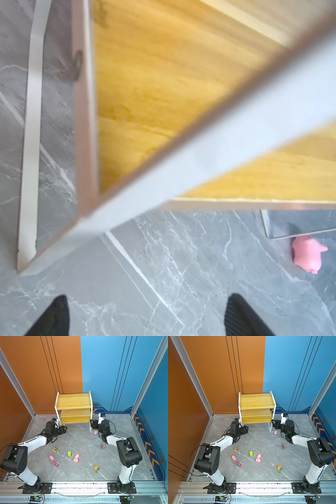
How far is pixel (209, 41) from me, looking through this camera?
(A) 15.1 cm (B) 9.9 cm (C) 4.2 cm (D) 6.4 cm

(B) 9.9 cm

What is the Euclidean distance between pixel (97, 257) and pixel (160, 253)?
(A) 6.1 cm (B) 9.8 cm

(A) 6.1 cm

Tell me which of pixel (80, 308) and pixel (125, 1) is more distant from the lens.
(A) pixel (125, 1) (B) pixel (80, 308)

(B) pixel (80, 308)

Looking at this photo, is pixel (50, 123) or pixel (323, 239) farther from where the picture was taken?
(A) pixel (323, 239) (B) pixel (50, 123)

(A) pixel (323, 239)

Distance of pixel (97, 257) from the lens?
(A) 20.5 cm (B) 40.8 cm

(A) 20.5 cm

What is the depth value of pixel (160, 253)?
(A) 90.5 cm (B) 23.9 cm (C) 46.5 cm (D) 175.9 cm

(B) 23.9 cm

